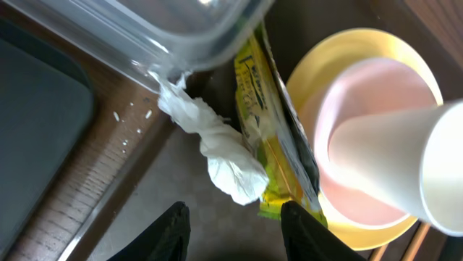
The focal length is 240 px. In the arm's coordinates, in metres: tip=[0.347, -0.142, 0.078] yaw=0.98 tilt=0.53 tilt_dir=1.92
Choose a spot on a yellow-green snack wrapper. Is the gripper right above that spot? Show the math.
Yellow-green snack wrapper: at (264, 145)
Where the gripper would land: (195, 172)
Gap right in the image: about 0.039 m
Gap up in the image: about 0.023 m
Image right, in the arm's axes = (cos(yaw), sin(yaw)) = (cos(0.98), sin(0.98)) = (0.557, 0.830)
Image up, in the arm's axes = (-sin(yaw), cos(yaw)) = (-0.830, 0.557)
Move = gap right * image right + gap up * image up = 0.039 * (0.557, 0.830) + 0.023 * (-0.830, 0.557) = (0.003, 0.045) m
Target = tip + move = (0.347, -0.142) + (0.003, 0.045) = (0.350, -0.097) m
Length of the move = sqrt(0.003^2 + 0.045^2) = 0.045 m
Lined up (within 0.02 m)? 0.045 >= 0.02, so no
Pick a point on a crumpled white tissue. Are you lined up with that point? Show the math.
Crumpled white tissue: at (226, 165)
Where the gripper would land: (195, 172)
Gap right in the image: about 0.015 m
Gap up in the image: about 0.010 m
Image right, in the arm's axes = (cos(yaw), sin(yaw)) = (cos(0.98), sin(0.98)) = (0.557, 0.830)
Image up, in the arm's axes = (-sin(yaw), cos(yaw)) = (-0.830, 0.557)
Move = gap right * image right + gap up * image up = 0.015 * (0.557, 0.830) + 0.010 * (-0.830, 0.557) = (0.000, 0.018) m
Target = tip + move = (0.347, -0.142) + (0.000, 0.018) = (0.347, -0.124) m
Length of the move = sqrt(0.000^2 + 0.018^2) = 0.018 m
Lined up (within 0.02 m)? 0.018 < 0.02, so yes
